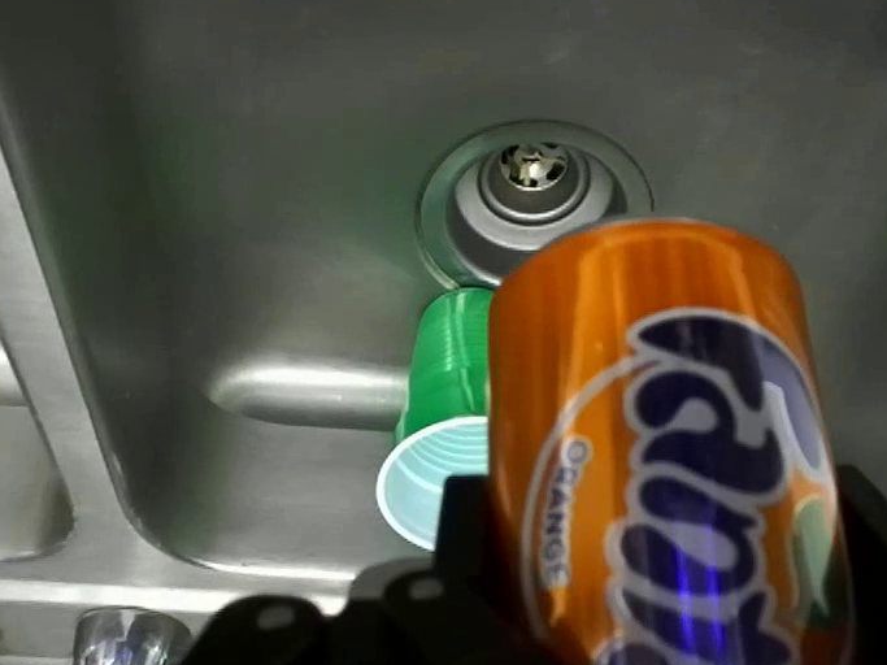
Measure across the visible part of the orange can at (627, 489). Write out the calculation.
Actual span ≈ 5.1 cm
Edge pixels: (493, 510), (831, 458)
Apparent span = sqrt((831 - 493)^2 + (510 - 458)^2) = 342 px
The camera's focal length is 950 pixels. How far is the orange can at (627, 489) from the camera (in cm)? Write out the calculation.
Depth = focal length * actual span / apparent span = 950 * 5.1 / 342 = 14.2 cm
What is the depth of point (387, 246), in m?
0.471
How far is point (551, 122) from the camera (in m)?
0.420
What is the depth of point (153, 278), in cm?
42.4
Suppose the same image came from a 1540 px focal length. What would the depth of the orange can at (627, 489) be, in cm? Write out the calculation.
Depth = focal length * actual span / apparent span = 1540 * 5.1 / 342 = 23.0 cm
